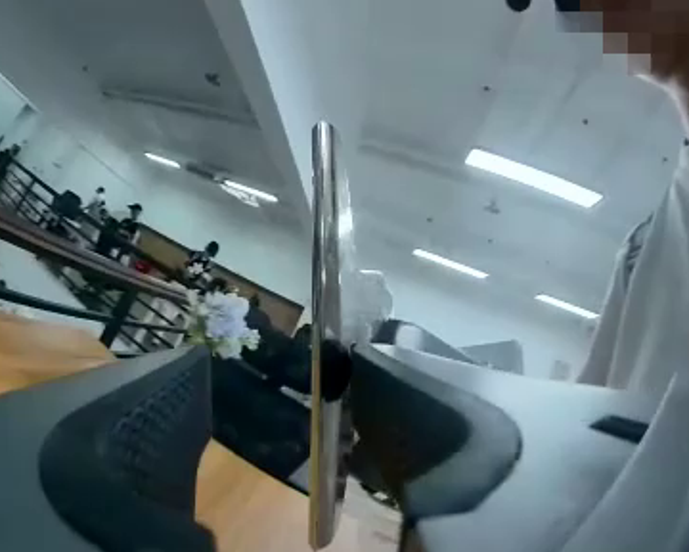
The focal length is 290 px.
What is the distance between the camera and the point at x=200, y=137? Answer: Roughly 434.4 cm
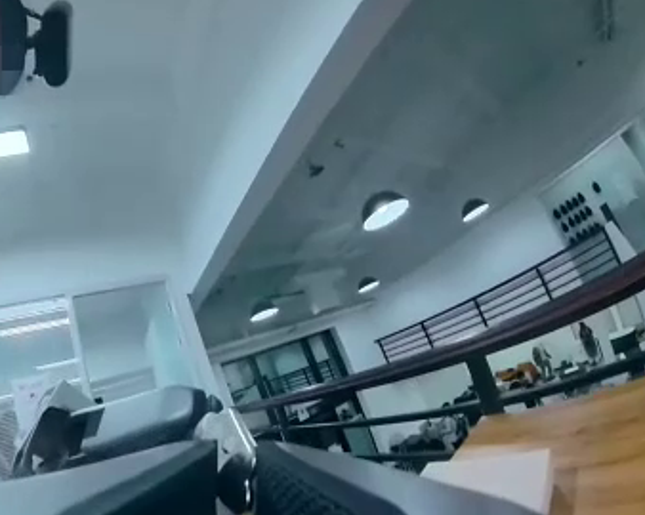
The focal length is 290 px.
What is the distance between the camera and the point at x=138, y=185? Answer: Roughly 259.9 cm
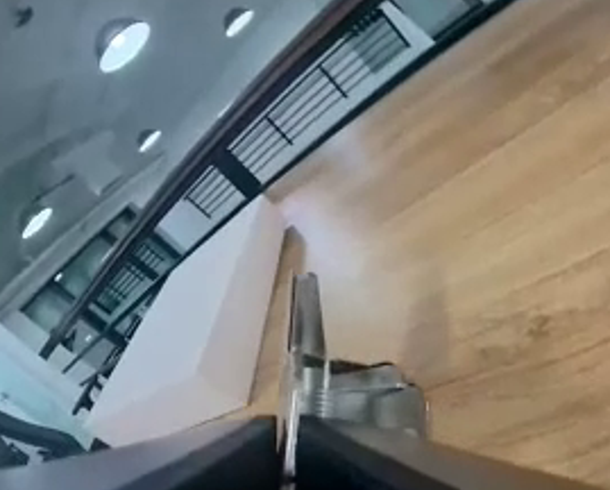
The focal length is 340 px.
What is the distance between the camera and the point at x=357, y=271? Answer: Roughly 30.4 cm
